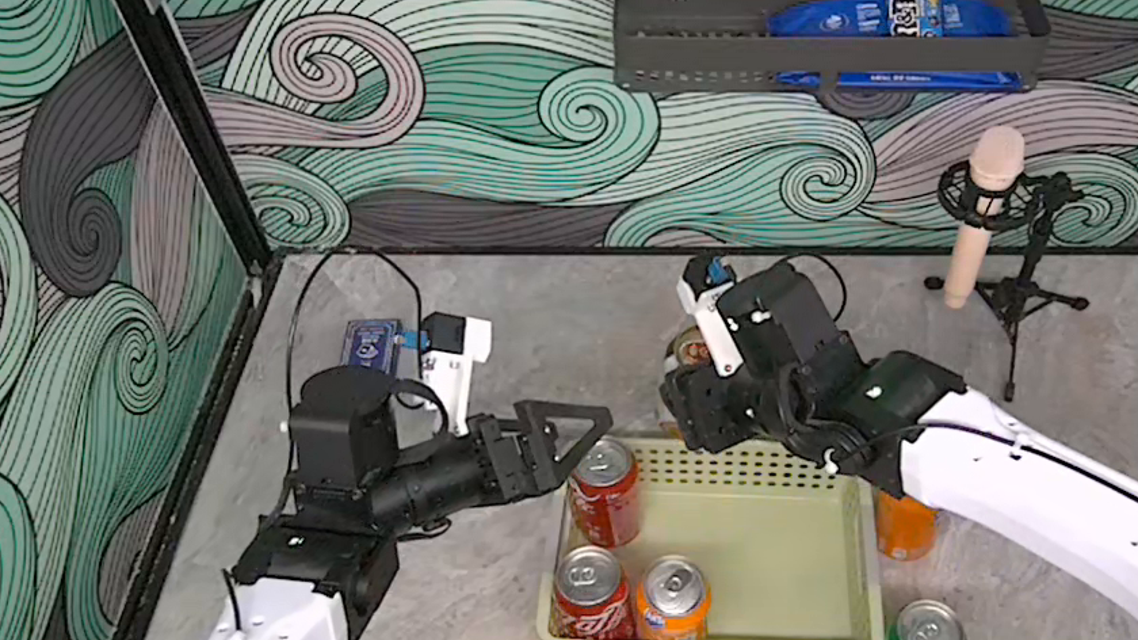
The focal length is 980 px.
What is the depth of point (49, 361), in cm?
87.5
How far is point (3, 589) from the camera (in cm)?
81.7
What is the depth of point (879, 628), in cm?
83.2
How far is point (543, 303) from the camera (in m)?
1.199
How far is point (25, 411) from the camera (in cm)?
84.4
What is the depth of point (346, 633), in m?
0.588
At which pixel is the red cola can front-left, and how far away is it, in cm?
(592, 582), 83.0 cm
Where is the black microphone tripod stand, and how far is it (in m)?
(1018, 217), 0.949 m
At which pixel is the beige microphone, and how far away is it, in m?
(1000, 153), 0.917 m
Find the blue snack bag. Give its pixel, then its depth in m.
(970, 15), 0.939 m
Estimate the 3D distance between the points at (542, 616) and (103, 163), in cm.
61.3
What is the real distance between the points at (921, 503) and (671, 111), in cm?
65.8
